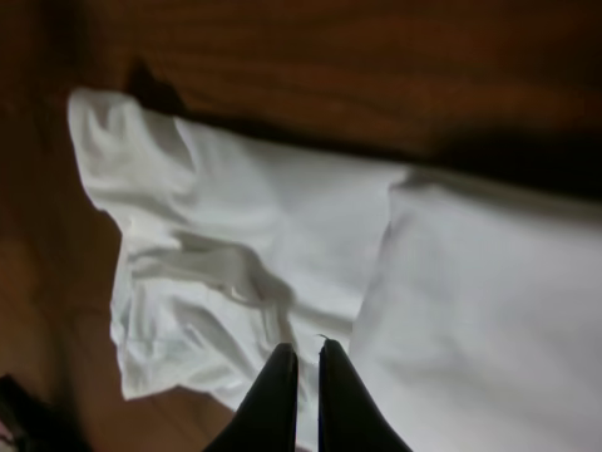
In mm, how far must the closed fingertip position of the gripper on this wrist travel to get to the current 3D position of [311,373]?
141

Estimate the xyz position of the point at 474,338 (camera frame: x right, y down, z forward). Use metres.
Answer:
(0.074, 0.048, 0.172)

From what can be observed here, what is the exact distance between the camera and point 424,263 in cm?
18.1

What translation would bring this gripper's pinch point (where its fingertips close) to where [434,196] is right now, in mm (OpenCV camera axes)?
(55, -47, 77)

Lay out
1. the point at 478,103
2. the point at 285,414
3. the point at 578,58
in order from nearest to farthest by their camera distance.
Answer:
the point at 285,414 → the point at 578,58 → the point at 478,103

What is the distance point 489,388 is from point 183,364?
209mm

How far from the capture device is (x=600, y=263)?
0.142 metres

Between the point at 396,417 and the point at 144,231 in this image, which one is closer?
the point at 396,417

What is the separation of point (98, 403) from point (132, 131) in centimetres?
31.8

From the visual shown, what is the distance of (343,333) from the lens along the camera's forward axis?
0.212m

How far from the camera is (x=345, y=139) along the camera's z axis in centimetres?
20.3

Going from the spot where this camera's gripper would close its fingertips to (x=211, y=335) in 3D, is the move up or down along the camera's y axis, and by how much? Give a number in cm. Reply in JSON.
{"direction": "down", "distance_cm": 3.3}

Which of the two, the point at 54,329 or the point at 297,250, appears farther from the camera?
the point at 54,329

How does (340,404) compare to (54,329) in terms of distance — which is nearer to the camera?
(340,404)

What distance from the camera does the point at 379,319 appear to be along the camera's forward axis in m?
0.196

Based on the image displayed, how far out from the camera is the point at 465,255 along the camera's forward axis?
0.561ft

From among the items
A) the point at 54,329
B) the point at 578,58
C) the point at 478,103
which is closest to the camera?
the point at 578,58

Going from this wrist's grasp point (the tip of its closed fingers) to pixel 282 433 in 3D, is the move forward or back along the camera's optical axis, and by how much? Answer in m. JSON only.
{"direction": "back", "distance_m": 0.035}

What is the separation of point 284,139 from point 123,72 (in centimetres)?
16.5

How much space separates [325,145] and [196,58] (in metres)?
0.113

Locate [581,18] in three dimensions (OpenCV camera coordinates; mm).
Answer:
(98, -73, 139)

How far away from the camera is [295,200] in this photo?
0.216m

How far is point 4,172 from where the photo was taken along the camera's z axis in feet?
1.617

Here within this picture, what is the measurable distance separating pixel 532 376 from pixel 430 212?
0.077 metres

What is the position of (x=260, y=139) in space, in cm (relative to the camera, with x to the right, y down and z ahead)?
(-2.3, -5.0, 23.7)

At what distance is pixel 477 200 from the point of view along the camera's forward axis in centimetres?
16.2

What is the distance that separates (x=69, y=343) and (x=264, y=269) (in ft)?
1.115
